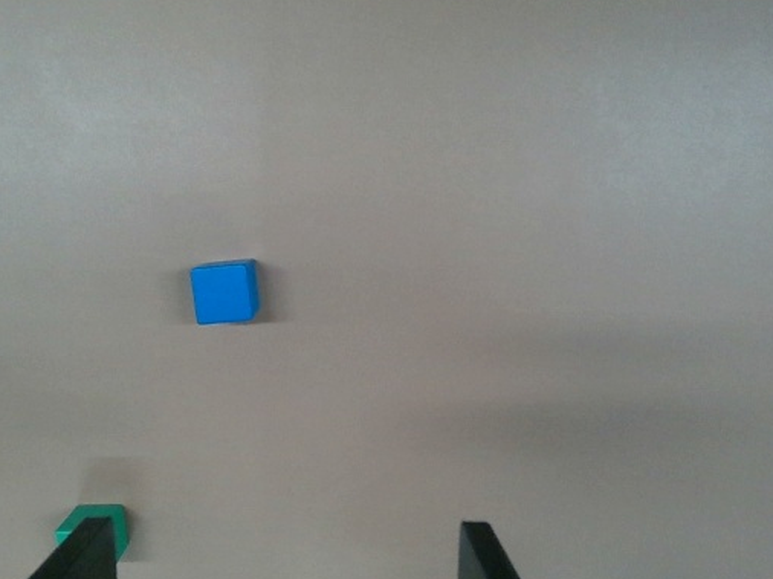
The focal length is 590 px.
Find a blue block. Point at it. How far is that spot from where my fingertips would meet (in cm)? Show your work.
Where the fingertips would meet: pixel (293, 536), depth ≈ 16.4 cm
Blue block: pixel (225, 287), depth ≈ 50.9 cm
Forward = object depth − fingertip depth = 50.9 − 16.4 = 34.5 cm
Right of the fingertips ≈ -8.1 cm
Down from the fingertips ≈ -8.9 cm
Distance = √(forward² + right² + down²) = √(34.5² + (-8.1)² + (-8.9)²) = 36.5 cm
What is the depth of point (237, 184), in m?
0.54
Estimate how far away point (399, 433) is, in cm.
58.2
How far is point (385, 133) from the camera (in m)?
0.52
